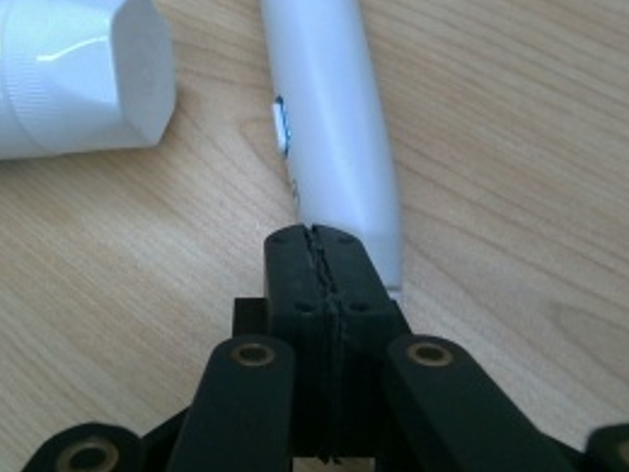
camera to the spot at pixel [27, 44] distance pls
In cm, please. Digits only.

10.4

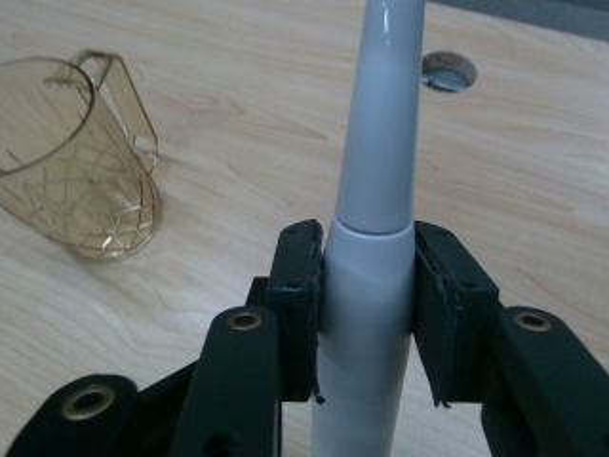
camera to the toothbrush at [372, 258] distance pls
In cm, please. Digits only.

8.4

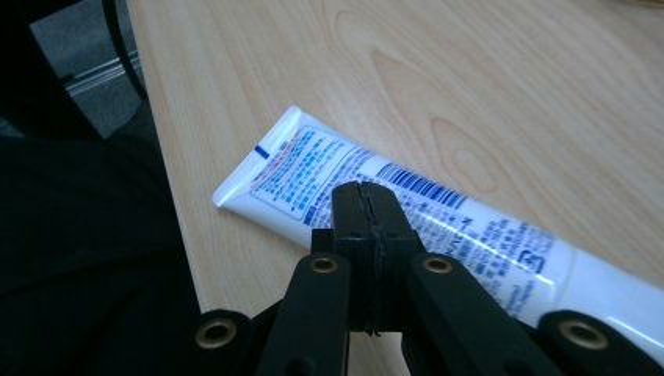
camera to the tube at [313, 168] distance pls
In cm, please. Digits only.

13.8

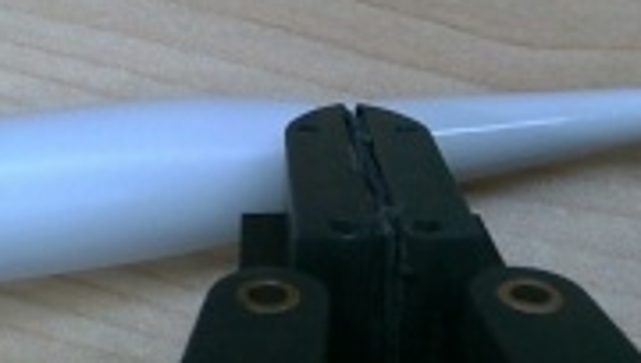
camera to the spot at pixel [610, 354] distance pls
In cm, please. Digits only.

6.5

